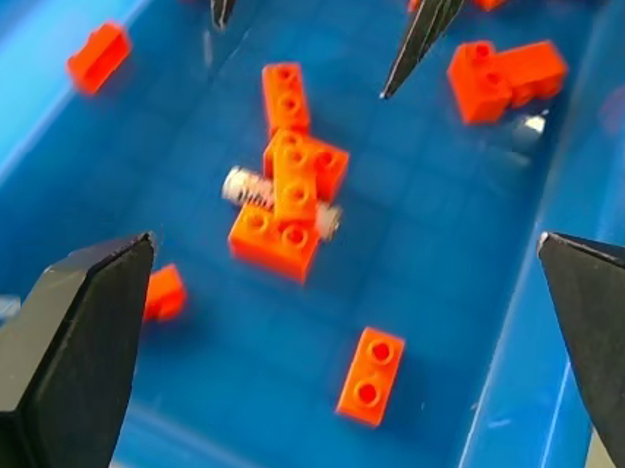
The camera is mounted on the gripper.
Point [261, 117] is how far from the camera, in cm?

24.4 centimetres

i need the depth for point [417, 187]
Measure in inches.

9.2 inches

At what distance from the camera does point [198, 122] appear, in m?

0.241 metres

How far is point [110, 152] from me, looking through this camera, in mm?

231 millimetres

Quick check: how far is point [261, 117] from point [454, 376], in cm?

12.9 centimetres

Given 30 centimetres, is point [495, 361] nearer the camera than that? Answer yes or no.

Yes

